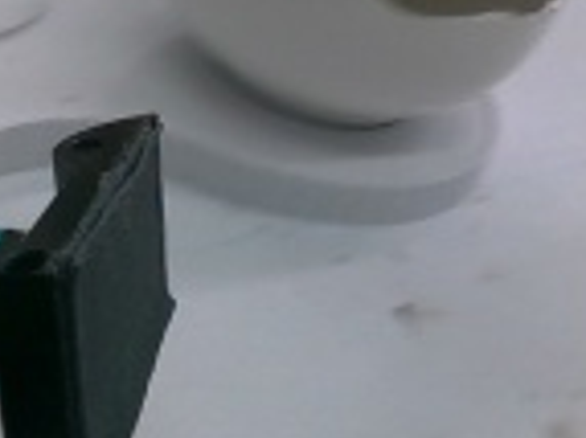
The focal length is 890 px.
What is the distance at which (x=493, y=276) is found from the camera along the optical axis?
276mm

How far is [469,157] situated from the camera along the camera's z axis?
304 mm

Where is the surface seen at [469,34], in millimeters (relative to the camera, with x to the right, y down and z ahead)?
(49, -52, 246)

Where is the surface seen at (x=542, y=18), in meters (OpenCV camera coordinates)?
(0.075, -0.060, 0.261)

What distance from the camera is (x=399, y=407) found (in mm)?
220

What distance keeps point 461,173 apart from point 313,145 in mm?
53

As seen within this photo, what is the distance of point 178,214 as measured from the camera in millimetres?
252

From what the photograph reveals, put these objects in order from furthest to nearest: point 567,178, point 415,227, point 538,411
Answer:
point 567,178
point 415,227
point 538,411

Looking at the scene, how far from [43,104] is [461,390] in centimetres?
13.8

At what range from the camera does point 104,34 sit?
292 mm

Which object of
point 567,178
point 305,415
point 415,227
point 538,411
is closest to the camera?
point 305,415

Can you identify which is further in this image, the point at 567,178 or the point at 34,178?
the point at 567,178

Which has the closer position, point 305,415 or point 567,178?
point 305,415

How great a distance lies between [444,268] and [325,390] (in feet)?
0.235

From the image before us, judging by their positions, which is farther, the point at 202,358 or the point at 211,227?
the point at 211,227

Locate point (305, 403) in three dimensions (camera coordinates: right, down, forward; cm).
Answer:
(0.3, 4.3, 21.2)

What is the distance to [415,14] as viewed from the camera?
23.6cm

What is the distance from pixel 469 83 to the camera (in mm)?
266

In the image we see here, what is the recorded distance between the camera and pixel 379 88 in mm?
256

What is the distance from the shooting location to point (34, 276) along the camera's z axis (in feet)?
0.251

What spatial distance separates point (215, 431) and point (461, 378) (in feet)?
0.238

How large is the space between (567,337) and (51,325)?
0.703ft

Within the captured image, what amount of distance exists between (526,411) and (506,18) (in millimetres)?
108
